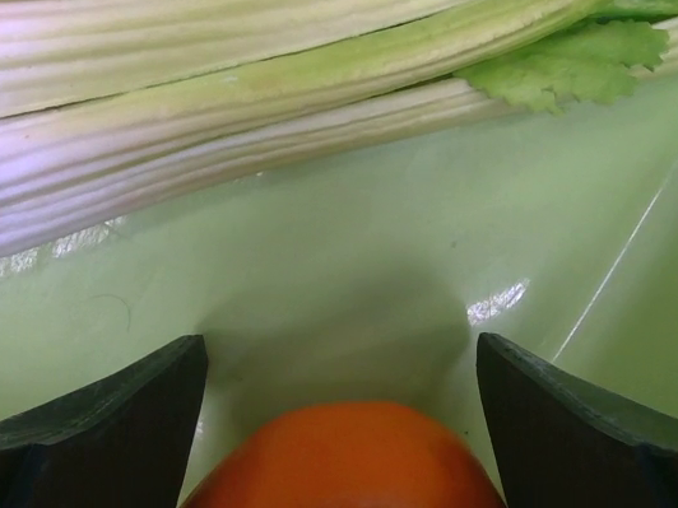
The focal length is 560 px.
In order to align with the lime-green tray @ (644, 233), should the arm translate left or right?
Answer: Right
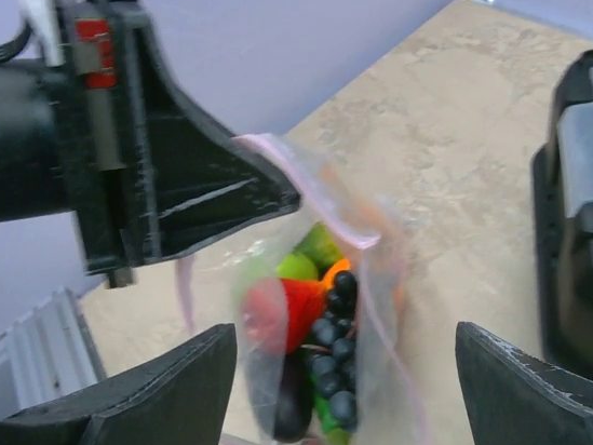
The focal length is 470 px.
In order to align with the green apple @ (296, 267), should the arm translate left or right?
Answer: Left
